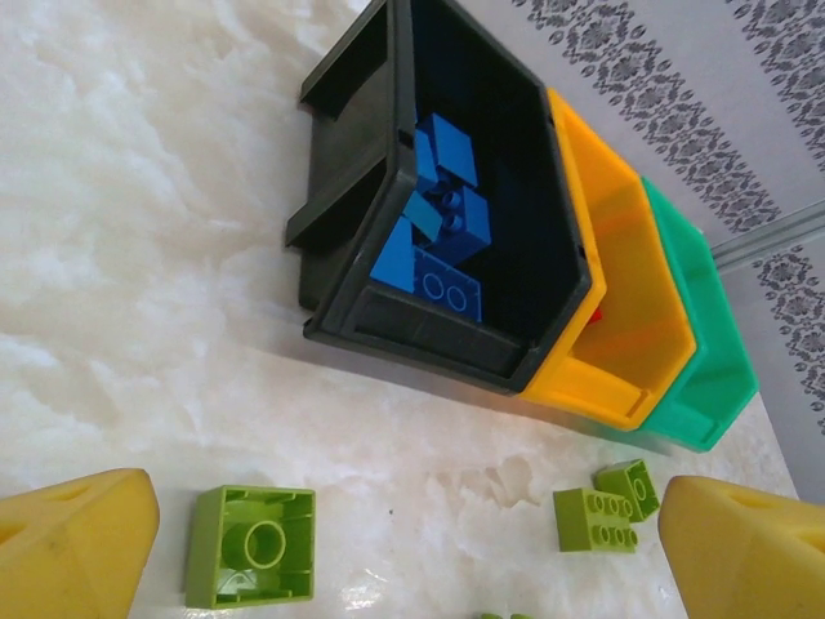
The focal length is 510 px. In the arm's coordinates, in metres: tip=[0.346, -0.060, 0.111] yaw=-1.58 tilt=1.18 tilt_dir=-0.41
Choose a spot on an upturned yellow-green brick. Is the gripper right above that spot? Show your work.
Upturned yellow-green brick: at (252, 544)
Spot straight below the gripper: (216, 542)
Error right in the image ≈ 0.013 m
Error up in the image ≈ 0.001 m
Image right, in the arm's axes = (cos(yaw), sin(yaw)) = (cos(-1.58), sin(-1.58)) = (-0.009, -1.000)
Image up, in the arm's axes = (-sin(yaw), cos(yaw)) = (1.000, -0.009)
Move = error right · image right + error up · image up = 0.013 · (-0.009, -1.000) + 0.001 · (1.000, -0.009) = (0.001, -0.013) m
Target = tip + move = (0.346, -0.060) + (0.001, -0.013) = (0.347, -0.073) m
Distance to move = √(0.001² + (-0.013)²) = 0.013 m
Lined up (within 0.02 m)? 0.013 < 0.02, so yes
